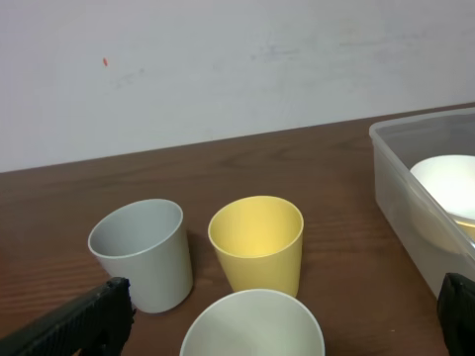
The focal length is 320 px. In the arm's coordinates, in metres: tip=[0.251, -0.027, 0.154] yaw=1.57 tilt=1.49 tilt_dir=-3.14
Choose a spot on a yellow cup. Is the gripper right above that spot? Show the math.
Yellow cup: pixel (254, 228)
Where the gripper would land: below the picture
Offset right in the picture: about -0.031 m
Offset up in the picture: about 0.169 m
Picture right, in the arm's axes = (cos(yaw), sin(yaw)) = (cos(1.57), sin(1.57)) = (0.001, 1.000)
Picture up, in the arm's axes = (-sin(yaw), cos(yaw)) = (-1.000, 0.001)
Move = offset right * picture right + offset up * picture up = -0.031 * (0.001, 1.000) + 0.169 * (-1.000, 0.001) = (-0.169, -0.031) m
Target = tip + move = (0.251, -0.027) + (-0.169, -0.031) = (0.082, -0.058) m
Length of the move = sqrt((-0.169)^2 + (-0.031)^2) = 0.172 m
Lined up (within 0.02 m)? 0.172 >= 0.02, so no
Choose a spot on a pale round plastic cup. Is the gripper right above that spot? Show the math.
Pale round plastic cup: pixel (139, 261)
Where the gripper would land: below the picture
Offset right in the picture: about -0.114 m
Offset up in the picture: about 0.114 m
Picture right, in the arm's axes = (cos(yaw), sin(yaw)) = (cos(1.57), sin(1.57)) = (0.001, 1.000)
Picture up, in the arm's axes = (-sin(yaw), cos(yaw)) = (-1.000, 0.001)
Move = offset right * picture right + offset up * picture up = -0.114 * (0.001, 1.000) + 0.114 * (-1.000, 0.001) = (-0.114, -0.114) m
Target = tip + move = (0.251, -0.027) + (-0.114, -0.114) = (0.137, -0.141) m
Length of the move = sqrt((-0.114)^2 + (-0.114)^2) = 0.161 m
Lined up (within 0.02 m)? 0.161 >= 0.02, so no
